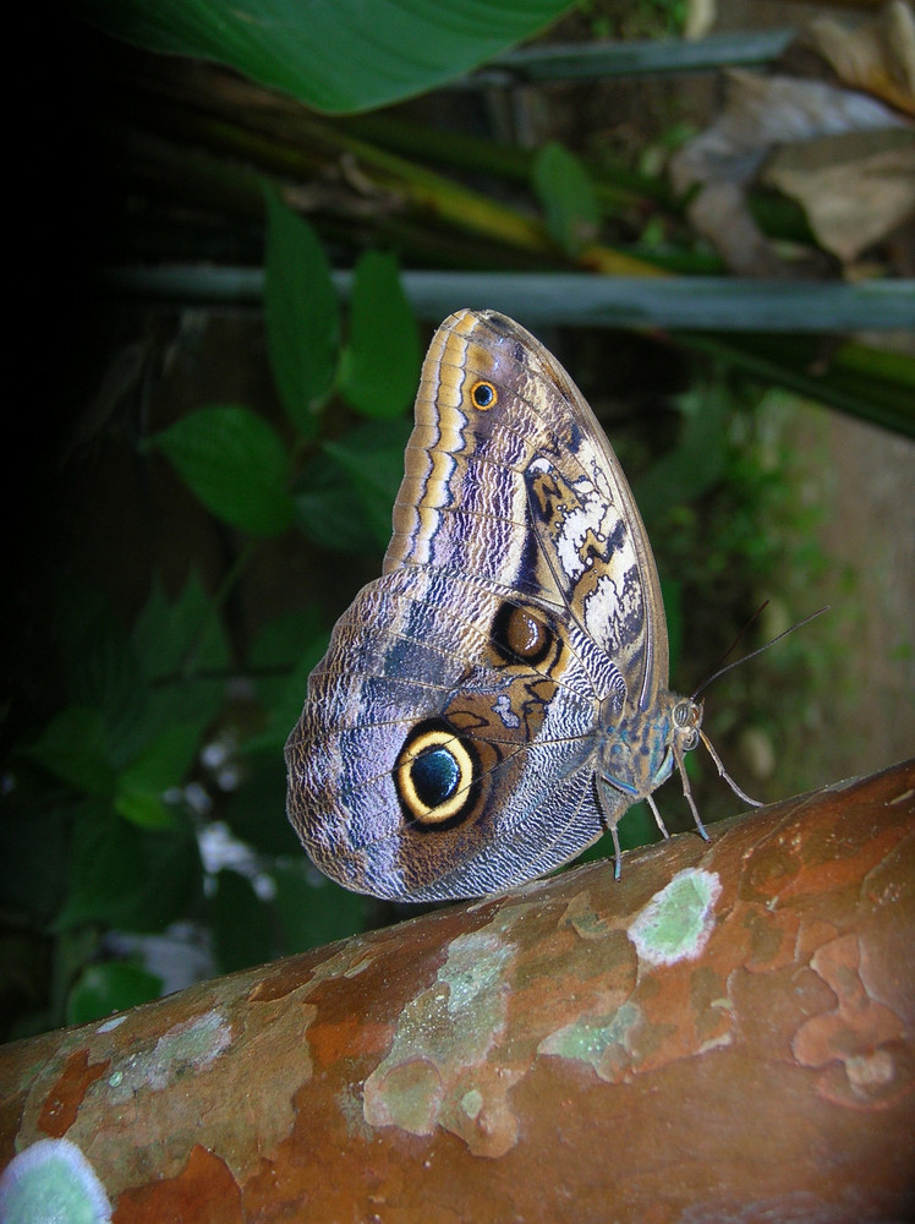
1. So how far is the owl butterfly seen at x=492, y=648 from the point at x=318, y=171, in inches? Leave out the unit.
7.6
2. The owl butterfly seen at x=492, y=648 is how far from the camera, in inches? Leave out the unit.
9.4
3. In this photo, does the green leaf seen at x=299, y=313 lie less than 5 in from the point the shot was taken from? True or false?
false
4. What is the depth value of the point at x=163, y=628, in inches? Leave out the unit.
13.1
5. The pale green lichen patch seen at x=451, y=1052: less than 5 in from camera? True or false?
false
